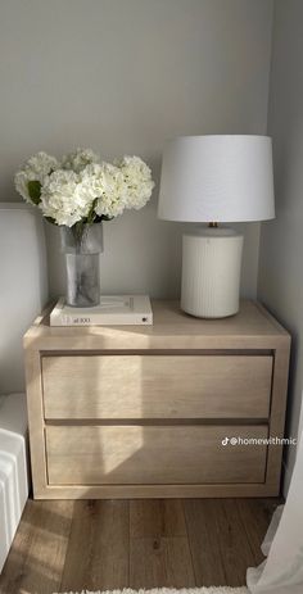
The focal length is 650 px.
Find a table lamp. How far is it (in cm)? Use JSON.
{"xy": [215, 202], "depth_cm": 166.1}
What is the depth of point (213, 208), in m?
1.665
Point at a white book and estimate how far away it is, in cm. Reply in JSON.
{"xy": [105, 312], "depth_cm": 179.4}
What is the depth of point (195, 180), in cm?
166.5
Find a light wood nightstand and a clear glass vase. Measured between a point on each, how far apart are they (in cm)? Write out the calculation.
Light wood nightstand: pixel (158, 407), depth ≈ 176.1 cm
Clear glass vase: pixel (82, 263), depth ≈ 182.3 cm
Offset across the image ≈ 44.5 cm
Depth offset = 182.3 - 176.1 = 6.2 cm
Total distance = √(offset across the image² + depth offset²) = √(44.5² + 6.2²) = 44.9 cm
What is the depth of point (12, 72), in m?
1.921
